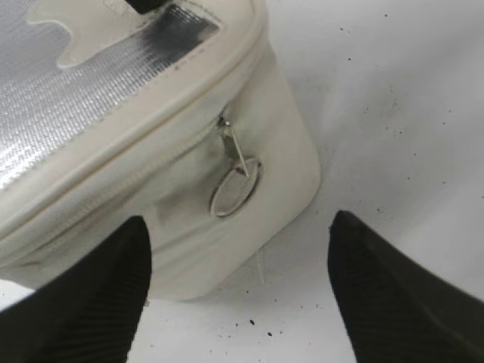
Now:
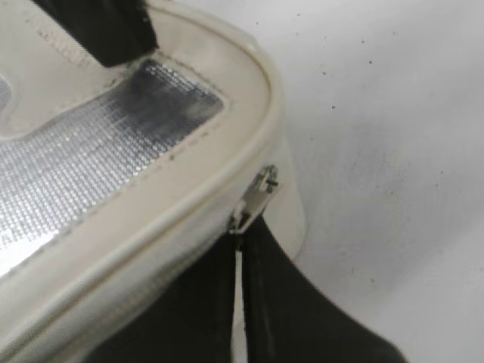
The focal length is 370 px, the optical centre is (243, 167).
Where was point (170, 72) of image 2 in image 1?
[186, 12]
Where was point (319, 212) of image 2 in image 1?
[328, 155]
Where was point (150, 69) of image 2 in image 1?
[172, 11]
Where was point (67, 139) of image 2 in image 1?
[107, 64]
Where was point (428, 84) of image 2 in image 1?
[432, 37]
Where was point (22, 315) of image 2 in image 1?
[78, 165]
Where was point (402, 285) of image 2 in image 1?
[401, 212]
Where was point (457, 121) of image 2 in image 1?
[458, 68]
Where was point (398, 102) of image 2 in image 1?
[403, 55]
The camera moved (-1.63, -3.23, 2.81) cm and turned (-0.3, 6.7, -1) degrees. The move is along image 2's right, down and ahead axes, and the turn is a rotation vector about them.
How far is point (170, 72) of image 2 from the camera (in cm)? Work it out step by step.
Same point in image 1: (186, 12)
Lens distortion: small
Corrected for the turn = (186, 12) rotated by (0.3, -6.7, 1) degrees = (143, 4)
Shift in y = 4 - 72 = -68 px
Pixels from centre = 4 - 167 = -163 px
Depth = (focal length * move down - pixels from centre * move ahead) / shift = (370 * (-3.23) - (-163) * 2.81) / (-68) = (-1195.1 - (-458.03)) / (-68) = -737.07 / (-68) = 10.8 cm
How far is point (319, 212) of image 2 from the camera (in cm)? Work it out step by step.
Same point in image 1: (328, 155)
Lens distortion: small
Corrected for the turn = (328, 155) rotated by (0.3, -6.7, 1) degrees = (284, 154)
Shift in y = 154 - 212 = -58 px
Pixels from centre = 154 - 167 = -13 px
Depth = (focal length * move down - pixels from centre * move ahead) / shift = (370 * (-3.23) - (-13) * 2.81) / (-58) = (-1195.1 - (-36.53)) / (-58) = -1158.57 / (-58) = 20.0 cm
